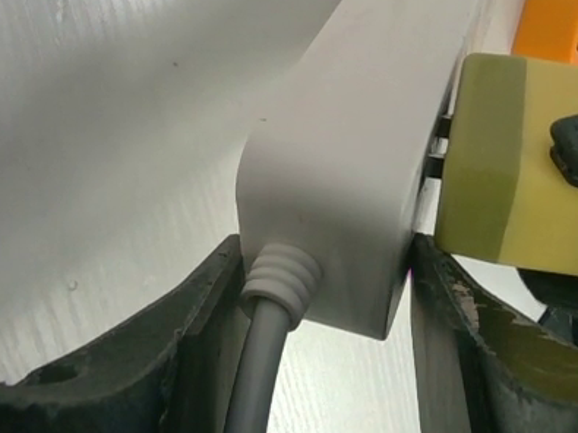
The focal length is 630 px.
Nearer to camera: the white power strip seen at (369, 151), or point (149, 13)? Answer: the white power strip seen at (369, 151)
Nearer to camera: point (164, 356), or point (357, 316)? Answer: point (164, 356)
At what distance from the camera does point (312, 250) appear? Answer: 0.120 m
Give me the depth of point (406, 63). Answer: 0.129 m
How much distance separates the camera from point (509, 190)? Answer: 0.110 m
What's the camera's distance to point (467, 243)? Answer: 0.119 m
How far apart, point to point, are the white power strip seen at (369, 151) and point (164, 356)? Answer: 0.052 m
